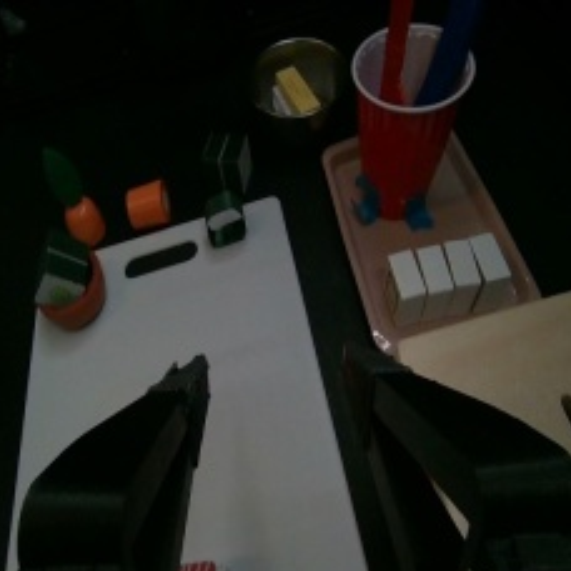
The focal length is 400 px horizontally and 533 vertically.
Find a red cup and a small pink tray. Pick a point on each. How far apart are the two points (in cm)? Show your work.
Red cup: pixel (401, 146), depth ≈ 34.3 cm
Small pink tray: pixel (459, 204), depth ≈ 40.9 cm
Difference in the image plane ≈ 8.8 cm
Depth difference = 40.9 - 34.3 = 6.6 cm
Straight-line distance = √(difference in the image plane² + depth difference²) = √(8.8² + 6.6²) = 11.0 cm
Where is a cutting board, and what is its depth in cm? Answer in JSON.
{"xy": [269, 502], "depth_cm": 30.2}
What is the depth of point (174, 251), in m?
0.437
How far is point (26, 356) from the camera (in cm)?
39.8
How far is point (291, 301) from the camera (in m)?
0.385
